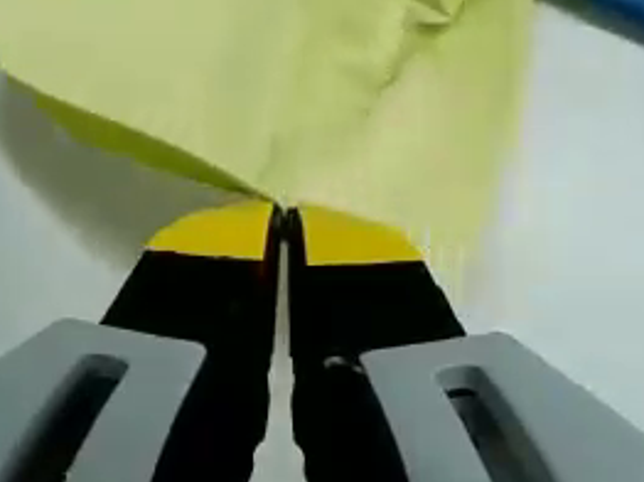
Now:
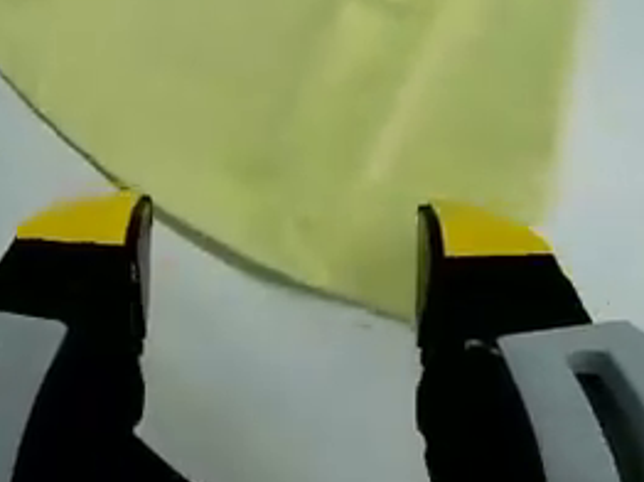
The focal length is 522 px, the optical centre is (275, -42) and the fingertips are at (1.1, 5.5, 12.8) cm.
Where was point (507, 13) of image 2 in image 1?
[440, 154]
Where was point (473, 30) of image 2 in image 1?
[407, 168]
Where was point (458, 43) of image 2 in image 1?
[392, 178]
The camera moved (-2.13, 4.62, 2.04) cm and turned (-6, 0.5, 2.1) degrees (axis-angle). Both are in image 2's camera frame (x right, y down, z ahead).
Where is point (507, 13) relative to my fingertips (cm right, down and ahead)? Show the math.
Same point in image 1: (440, 154)
Lens distortion: too large to triangulate
Estimated depth: about 16.8 cm
Right of the camera: about 8.1 cm
Down from the camera: about 1.9 cm
Offset = (right, down, depth) - fingertips = (8.1, 1.9, 16.8) - (1.1, 5.5, 12.8) = (7.0, -3.6, 4.0) cm
Between the fingers? no
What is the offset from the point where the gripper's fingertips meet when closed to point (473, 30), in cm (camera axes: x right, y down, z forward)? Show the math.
Same point in image 1: (407, 168)
Lens distortion: too large to triangulate
Estimated depth: about 16.8 cm
Right of the camera: about 6.8 cm
Down from the camera: about 2.5 cm
Offset = (right, down, depth) - fingertips = (6.8, 2.5, 16.8) - (1.1, 5.5, 12.8) = (5.7, -3.0, 4.0) cm
Between the fingers? no
